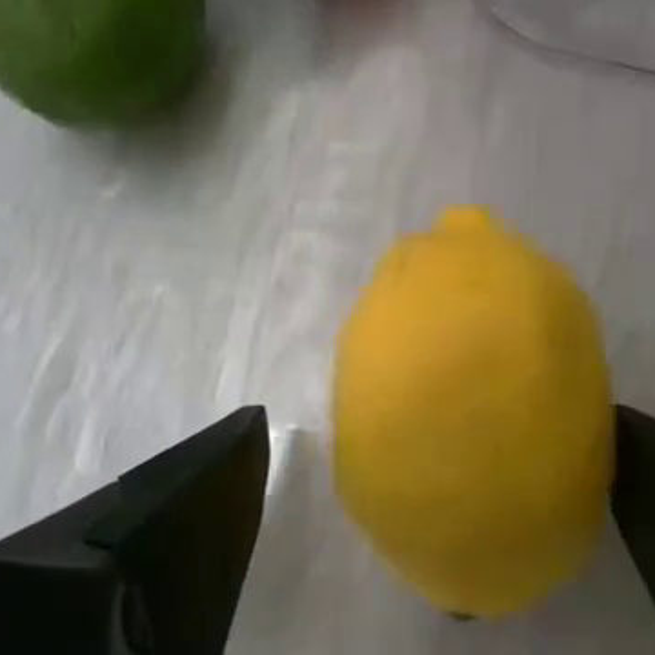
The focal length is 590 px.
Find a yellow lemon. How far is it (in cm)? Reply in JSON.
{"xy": [473, 410], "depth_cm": 8.3}
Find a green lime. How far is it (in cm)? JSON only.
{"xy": [90, 53], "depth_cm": 12.2}
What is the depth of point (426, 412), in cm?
8.4
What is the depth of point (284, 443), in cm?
13.1
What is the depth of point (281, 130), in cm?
15.1
